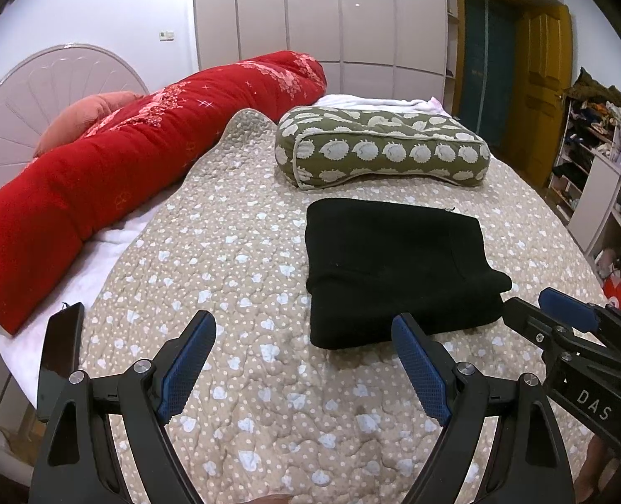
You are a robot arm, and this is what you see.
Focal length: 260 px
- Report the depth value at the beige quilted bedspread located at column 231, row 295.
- 25.6 centimetres
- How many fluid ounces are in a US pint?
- 16 fluid ounces
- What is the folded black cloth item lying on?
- It's lying on the beige quilted bedspread with pale spots.
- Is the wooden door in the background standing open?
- Yes, it's open.
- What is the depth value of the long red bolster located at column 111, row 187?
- 31.5 centimetres
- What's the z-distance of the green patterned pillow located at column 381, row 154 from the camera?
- 38.4 centimetres
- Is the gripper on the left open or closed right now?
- The left gripper is open.
